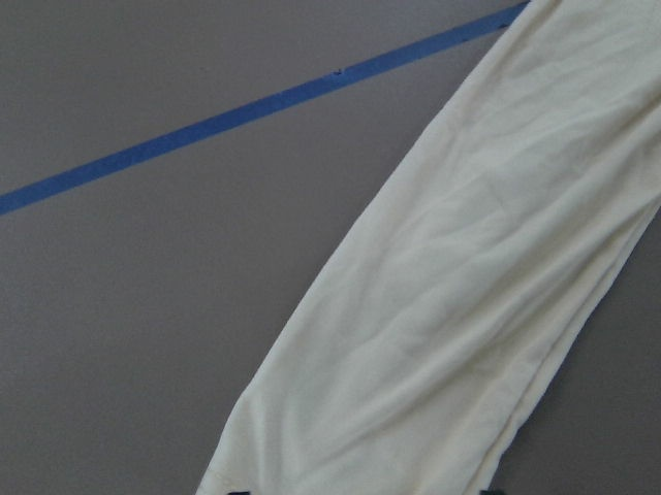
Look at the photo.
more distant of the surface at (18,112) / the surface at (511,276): the surface at (18,112)
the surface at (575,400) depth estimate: 19 cm
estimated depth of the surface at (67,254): 22 cm
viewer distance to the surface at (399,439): 18 cm
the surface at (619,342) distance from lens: 20 cm
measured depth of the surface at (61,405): 20 cm
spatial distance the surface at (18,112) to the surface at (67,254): 8 cm
